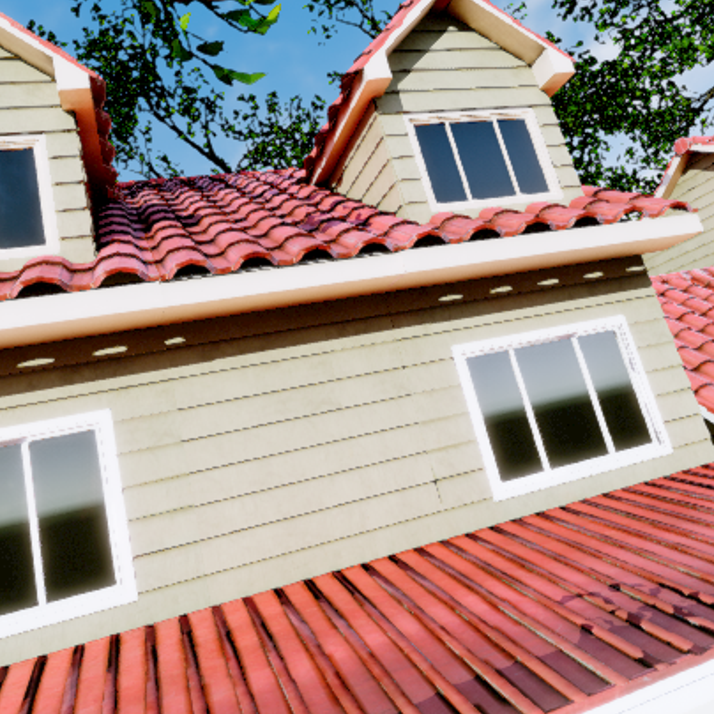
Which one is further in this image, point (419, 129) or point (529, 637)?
point (419, 129)

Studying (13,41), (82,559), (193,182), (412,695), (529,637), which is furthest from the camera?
(193,182)

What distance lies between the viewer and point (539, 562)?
427cm

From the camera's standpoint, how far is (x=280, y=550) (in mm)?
4414

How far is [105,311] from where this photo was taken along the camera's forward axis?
3.87 m

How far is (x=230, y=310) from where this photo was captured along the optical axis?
4.55 metres

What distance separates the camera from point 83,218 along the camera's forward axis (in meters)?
4.43

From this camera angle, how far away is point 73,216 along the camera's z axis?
4.41 meters

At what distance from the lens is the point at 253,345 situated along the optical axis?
470cm

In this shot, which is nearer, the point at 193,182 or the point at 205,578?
the point at 205,578

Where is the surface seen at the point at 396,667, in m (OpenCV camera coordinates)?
(0.19, 1.68, 3.22)

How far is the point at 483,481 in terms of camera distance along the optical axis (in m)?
5.13

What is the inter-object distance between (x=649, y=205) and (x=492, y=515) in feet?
11.4

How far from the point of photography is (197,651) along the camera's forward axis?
11.8 feet

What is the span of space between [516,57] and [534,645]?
5905 mm

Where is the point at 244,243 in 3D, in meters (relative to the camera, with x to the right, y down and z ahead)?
(-0.96, -0.96, 4.63)

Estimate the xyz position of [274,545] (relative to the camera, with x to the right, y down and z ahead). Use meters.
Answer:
(-0.66, 1.45, 4.41)

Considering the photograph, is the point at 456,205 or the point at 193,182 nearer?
the point at 456,205

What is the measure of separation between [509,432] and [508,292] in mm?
1337

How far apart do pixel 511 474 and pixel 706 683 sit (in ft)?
7.74

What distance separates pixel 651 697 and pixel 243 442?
115 inches

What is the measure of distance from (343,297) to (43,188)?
2.72 m

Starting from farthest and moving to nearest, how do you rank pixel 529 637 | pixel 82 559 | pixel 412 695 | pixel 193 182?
1. pixel 193 182
2. pixel 82 559
3. pixel 529 637
4. pixel 412 695
